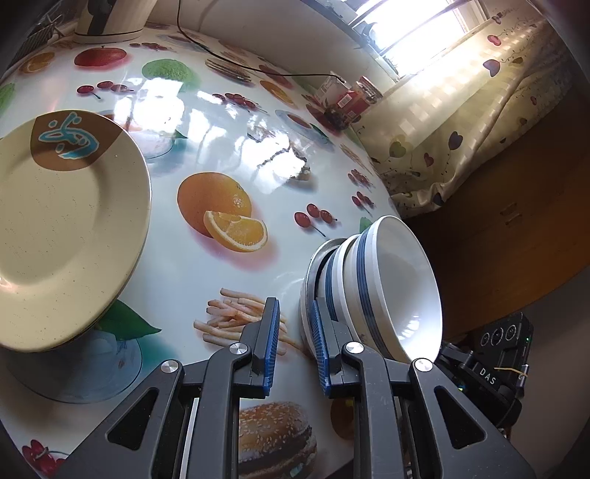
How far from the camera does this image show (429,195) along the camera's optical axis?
626mm

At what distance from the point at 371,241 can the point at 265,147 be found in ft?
0.601

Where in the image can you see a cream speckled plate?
(62, 228)

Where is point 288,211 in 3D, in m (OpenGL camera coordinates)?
(-0.005, 0.035, -0.220)

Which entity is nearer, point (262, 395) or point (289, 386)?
point (262, 395)

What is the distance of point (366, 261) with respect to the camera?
11.6 centimetres

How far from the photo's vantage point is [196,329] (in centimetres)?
12.1

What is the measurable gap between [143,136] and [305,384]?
241mm

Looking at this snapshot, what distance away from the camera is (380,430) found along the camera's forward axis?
40 millimetres

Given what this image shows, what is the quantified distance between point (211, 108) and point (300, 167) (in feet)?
0.442

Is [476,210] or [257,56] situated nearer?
[257,56]

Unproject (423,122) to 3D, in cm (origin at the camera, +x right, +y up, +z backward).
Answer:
(36.4, 35.0, -48.7)

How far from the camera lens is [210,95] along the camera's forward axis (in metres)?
0.225

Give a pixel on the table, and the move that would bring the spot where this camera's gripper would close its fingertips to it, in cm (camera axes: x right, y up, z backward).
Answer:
[207,122], offset (-9.1, 16.8, -7.1)

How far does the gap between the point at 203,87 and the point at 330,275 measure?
282mm

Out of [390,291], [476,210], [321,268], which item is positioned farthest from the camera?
[476,210]

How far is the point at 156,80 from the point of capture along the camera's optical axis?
0.582 ft

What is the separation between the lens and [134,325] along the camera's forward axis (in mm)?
98

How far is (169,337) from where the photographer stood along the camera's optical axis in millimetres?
108
